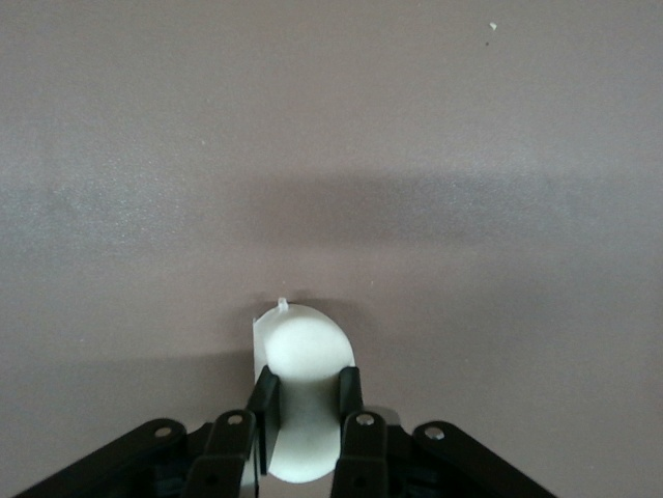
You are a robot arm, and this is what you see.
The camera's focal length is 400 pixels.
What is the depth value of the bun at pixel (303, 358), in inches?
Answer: The bun at pixel (303, 358) has a depth from the camera of 6.0 in.
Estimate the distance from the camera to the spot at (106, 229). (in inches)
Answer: The spot at (106, 229) has a depth from the camera of 6.4 in.
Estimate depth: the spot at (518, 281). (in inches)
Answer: From the lens, the spot at (518, 281) is about 7.6 in away.
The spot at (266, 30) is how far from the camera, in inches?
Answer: The spot at (266, 30) lies at roughly 6.3 in from the camera.
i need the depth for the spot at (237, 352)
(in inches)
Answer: The z-distance from the camera to the spot at (237, 352) is 6.9 in.
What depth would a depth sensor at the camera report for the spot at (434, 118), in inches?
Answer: Measured from the camera, the spot at (434, 118) is 6.9 in away.
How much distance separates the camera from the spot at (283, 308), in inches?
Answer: Along the camera's viewing axis, the spot at (283, 308) is 6.7 in out.
